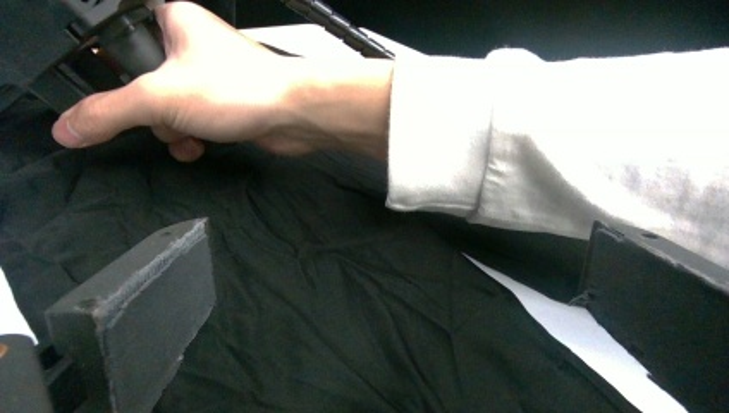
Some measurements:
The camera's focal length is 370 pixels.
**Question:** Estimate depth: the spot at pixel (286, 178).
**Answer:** Approx. 248 mm.

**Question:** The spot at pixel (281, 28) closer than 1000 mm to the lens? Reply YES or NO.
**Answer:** YES.

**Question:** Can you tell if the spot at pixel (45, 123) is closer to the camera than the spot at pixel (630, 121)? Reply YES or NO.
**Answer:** NO.

